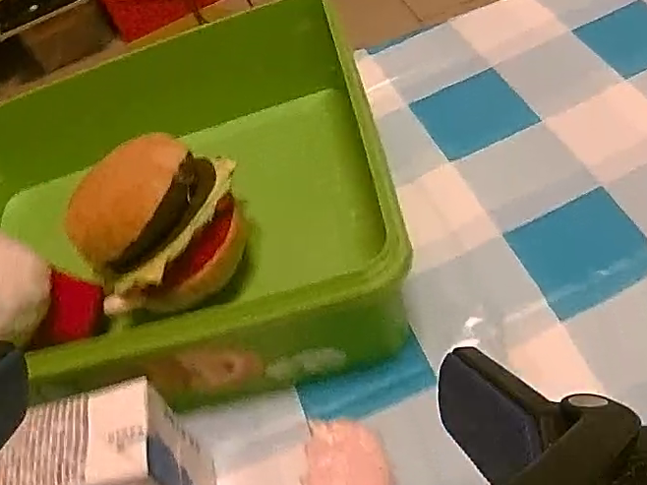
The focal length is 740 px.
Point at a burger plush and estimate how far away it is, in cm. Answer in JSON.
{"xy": [156, 218], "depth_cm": 31.1}
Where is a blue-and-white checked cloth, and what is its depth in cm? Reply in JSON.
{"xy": [616, 214], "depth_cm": 29.3}
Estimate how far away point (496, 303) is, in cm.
28.8
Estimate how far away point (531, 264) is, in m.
0.294
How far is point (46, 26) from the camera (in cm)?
118.3
